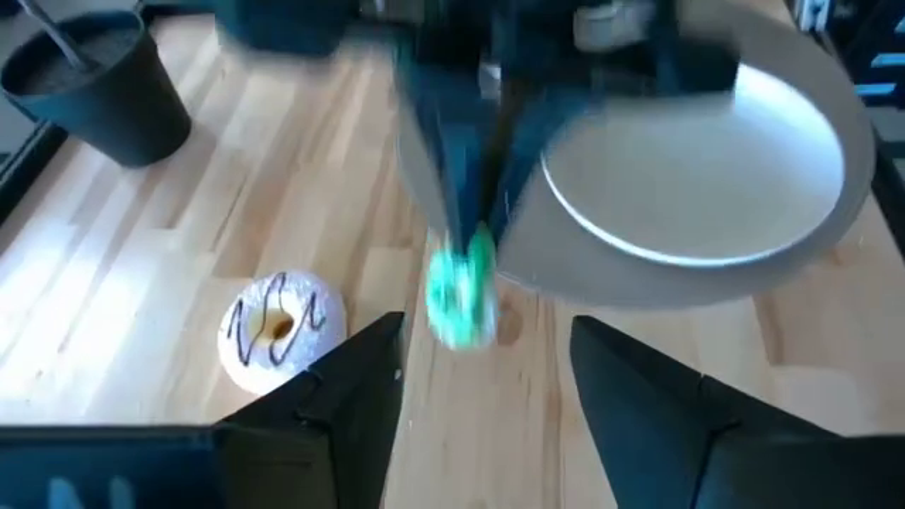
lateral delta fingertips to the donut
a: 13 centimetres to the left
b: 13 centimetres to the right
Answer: a
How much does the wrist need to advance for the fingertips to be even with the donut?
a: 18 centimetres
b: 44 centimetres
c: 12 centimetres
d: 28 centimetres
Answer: a
